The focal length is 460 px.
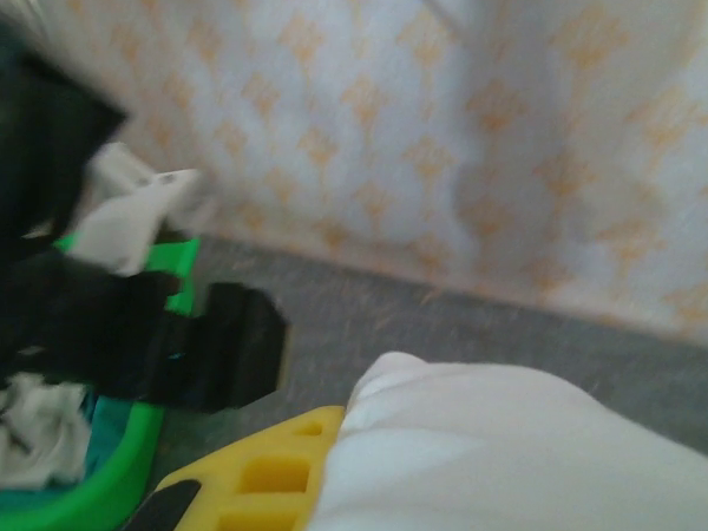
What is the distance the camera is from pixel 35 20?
64.4cm

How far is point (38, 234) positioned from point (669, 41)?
0.431 m

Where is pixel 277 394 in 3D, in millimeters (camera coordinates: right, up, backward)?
(-78, -132, -476)

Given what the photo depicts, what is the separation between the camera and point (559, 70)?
392 millimetres

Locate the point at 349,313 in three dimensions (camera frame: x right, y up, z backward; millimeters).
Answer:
(-5, -57, -558)

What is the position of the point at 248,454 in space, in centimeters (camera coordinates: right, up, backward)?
(-1.6, -2.9, -7.1)

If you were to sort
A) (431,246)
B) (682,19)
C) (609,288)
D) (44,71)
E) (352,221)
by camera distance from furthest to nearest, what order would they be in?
1. (352,221)
2. (431,246)
3. (609,288)
4. (682,19)
5. (44,71)

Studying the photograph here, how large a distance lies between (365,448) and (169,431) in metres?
0.444

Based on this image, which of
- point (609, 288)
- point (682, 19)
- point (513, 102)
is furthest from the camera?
point (609, 288)

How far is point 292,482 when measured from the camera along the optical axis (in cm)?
7.3

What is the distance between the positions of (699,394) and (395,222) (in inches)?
13.91

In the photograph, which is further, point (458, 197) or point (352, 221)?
point (352, 221)

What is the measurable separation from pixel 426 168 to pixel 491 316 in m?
0.184

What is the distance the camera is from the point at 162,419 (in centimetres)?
46.5

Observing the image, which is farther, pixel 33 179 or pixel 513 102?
pixel 513 102

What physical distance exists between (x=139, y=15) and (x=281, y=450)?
0.666 metres

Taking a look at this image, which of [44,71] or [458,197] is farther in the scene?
[458,197]

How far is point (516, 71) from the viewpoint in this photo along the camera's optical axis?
410 mm

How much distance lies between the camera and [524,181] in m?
0.466

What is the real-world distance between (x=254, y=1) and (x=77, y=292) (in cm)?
42.0

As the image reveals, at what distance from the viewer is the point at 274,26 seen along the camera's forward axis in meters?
0.498

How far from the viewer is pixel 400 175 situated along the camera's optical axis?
533 millimetres

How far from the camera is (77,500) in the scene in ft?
1.013
